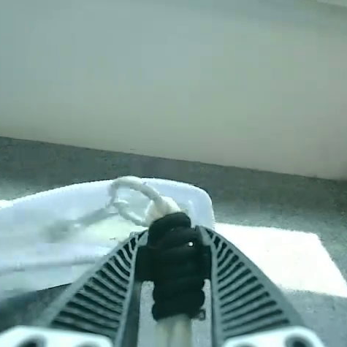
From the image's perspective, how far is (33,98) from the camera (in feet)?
1.526

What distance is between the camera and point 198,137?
48.5 centimetres

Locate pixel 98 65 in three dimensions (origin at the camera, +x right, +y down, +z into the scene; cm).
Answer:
(-9.6, -13.9, 43.2)

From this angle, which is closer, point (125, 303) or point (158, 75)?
point (125, 303)

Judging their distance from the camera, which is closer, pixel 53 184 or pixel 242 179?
pixel 53 184

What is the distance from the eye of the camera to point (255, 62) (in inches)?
16.37

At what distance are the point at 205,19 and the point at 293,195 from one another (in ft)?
0.880

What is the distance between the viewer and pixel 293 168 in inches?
20.05

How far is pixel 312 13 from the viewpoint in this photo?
37.5 cm

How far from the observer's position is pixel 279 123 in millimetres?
465

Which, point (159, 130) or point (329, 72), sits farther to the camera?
point (159, 130)

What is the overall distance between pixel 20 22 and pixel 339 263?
1.546 ft

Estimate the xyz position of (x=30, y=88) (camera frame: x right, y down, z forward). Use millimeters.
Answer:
(-191, -114, 457)

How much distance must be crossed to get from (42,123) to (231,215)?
29.6 cm

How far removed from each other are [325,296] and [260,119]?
9.65 inches

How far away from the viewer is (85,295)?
0.087 metres

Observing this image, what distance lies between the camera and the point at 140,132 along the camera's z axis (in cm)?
48.6
